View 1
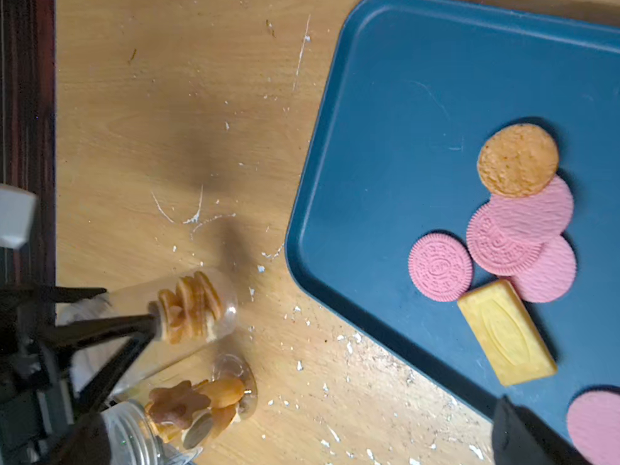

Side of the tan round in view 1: right.
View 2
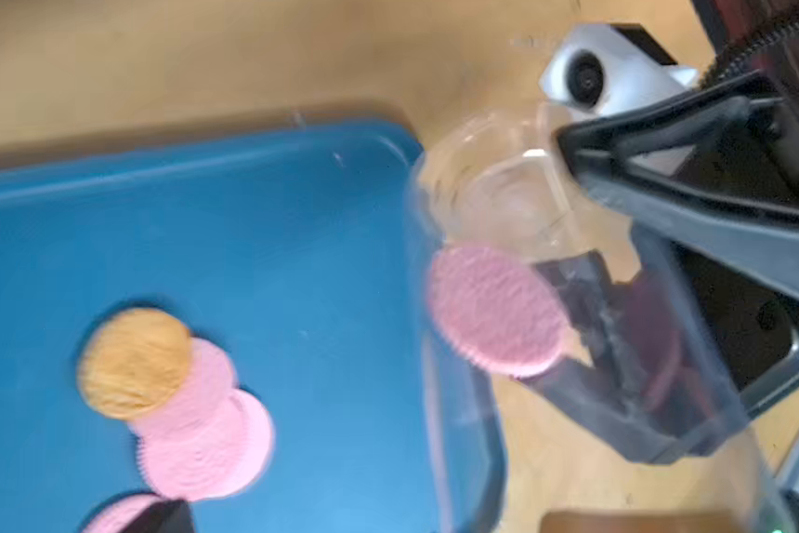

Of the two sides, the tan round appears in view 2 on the left.
